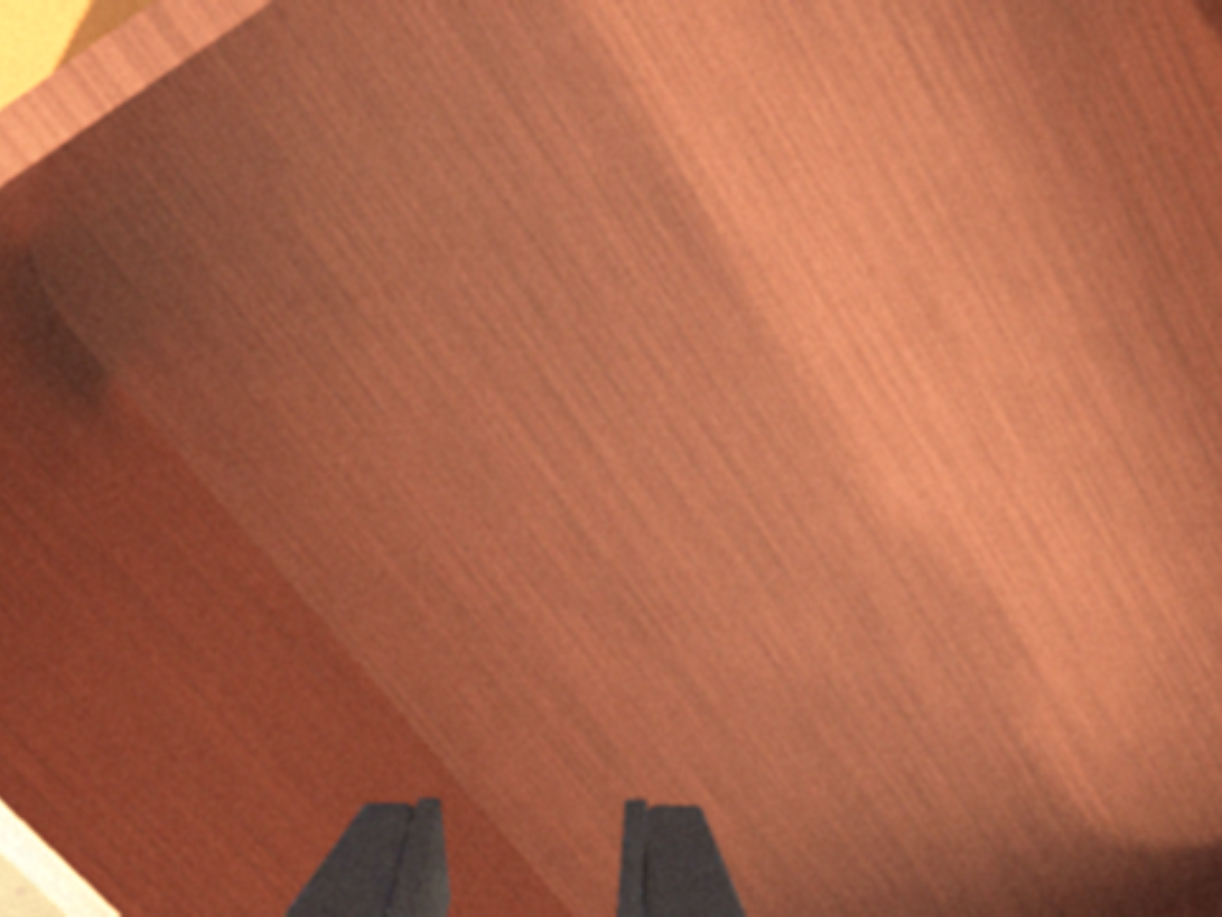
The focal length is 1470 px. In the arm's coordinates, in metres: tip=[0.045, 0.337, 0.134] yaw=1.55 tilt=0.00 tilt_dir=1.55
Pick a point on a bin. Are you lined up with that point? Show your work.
Bin: pixel (706, 454)
Going straight down, the gripper lands at: (590, 450)
Gap right in the picture ≈ 0.018 m
Gap up in the picture ≈ -0.001 m
Picture right, in the arm's axes = (cos(yaw), sin(yaw)) = (cos(1.55), sin(1.55)) = (0.021, 1.000)
Picture up, in the arm's axes = (-sin(yaw), cos(yaw)) = (-1.000, 0.021)
Move = gap right × picture right + gap up × picture up = 0.018 × (0.021, 1.000) + (-0.001) × (-1.000, 0.021) = (0.001, 0.018) m
Target = tip + move = (0.045, 0.337) + (0.001, 0.018) = (0.046, 0.355) m
Distance to move = √(0.001² + 0.018²) = 0.018 m
Lined up (within 0.02 m)? 0.018 < 0.02, so yes
